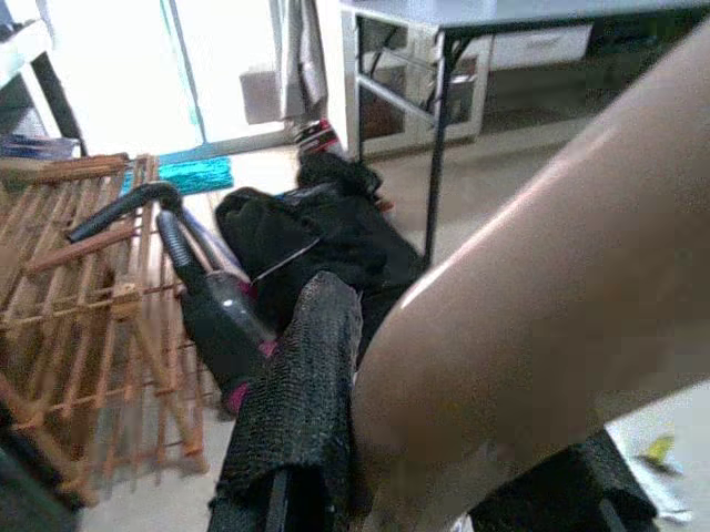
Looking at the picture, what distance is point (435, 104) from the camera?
42.81 inches

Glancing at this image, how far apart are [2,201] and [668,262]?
1.146 metres

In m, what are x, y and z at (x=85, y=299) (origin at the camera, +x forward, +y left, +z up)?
(0.627, 0.377, -0.051)

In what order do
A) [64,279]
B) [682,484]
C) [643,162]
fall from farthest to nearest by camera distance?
[682,484] > [64,279] > [643,162]

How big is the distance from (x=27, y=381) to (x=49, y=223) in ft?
0.910

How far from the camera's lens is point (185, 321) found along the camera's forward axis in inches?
34.78

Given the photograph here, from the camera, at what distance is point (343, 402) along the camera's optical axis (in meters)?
0.062

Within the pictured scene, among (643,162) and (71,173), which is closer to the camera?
(643,162)

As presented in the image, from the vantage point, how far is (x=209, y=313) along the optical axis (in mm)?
884

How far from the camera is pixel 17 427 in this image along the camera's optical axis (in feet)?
2.216

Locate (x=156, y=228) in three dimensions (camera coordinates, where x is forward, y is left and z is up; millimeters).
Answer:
(866, 382, 67)

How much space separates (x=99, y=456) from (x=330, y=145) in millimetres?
974

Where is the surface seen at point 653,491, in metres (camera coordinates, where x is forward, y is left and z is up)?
(0.811, -0.544, -0.414)

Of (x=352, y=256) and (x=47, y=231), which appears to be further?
(x=352, y=256)

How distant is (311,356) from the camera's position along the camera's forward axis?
6.6 cm

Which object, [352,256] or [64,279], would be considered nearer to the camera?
[64,279]

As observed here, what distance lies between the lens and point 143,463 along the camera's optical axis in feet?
2.948

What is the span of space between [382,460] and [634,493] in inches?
1.35

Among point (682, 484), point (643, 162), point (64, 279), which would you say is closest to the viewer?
point (643, 162)

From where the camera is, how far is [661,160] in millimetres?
50

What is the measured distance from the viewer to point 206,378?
40.94 inches

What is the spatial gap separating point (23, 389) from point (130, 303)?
0.269 metres

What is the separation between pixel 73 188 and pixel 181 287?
0.311 metres
